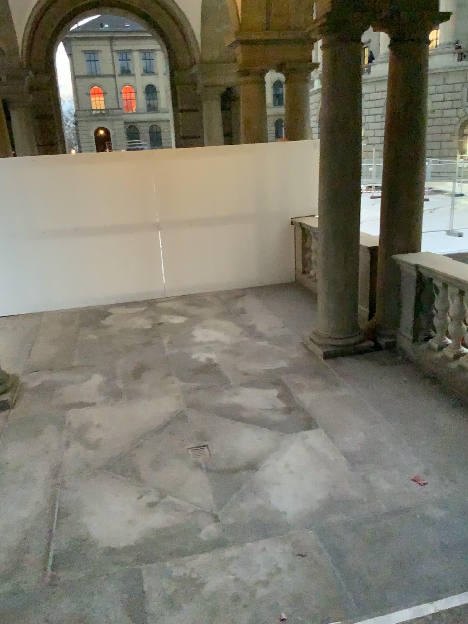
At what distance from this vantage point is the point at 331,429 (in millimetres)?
3996

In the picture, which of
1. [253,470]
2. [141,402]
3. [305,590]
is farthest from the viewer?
[141,402]

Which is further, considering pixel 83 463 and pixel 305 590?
pixel 83 463

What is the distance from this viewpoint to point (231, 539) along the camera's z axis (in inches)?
116

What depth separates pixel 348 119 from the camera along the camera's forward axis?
4.75 meters

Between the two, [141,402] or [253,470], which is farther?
[141,402]

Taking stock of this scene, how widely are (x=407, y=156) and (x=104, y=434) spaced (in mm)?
3721

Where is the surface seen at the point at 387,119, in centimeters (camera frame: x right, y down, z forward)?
(147, -177, 493)

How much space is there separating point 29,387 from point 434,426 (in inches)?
143

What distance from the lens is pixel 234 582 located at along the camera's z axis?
2.66 meters

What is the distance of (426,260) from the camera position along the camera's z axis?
190 inches

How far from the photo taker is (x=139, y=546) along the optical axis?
2.94m

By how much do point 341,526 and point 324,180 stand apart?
316 centimetres

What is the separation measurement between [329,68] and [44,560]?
175 inches

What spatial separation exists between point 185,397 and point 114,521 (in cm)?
164

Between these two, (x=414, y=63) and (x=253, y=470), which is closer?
(x=253, y=470)

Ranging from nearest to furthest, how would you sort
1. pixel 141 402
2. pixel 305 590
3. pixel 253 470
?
pixel 305 590
pixel 253 470
pixel 141 402

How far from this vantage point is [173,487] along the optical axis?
3432mm

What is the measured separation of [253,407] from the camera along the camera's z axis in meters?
4.43

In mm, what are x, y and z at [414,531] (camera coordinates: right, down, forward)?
(1026, 1280, 2926)

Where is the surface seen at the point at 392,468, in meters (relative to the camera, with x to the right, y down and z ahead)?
(1.07, 1.10, 3.48)

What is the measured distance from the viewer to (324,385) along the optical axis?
4.72 m

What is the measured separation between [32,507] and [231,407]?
176cm
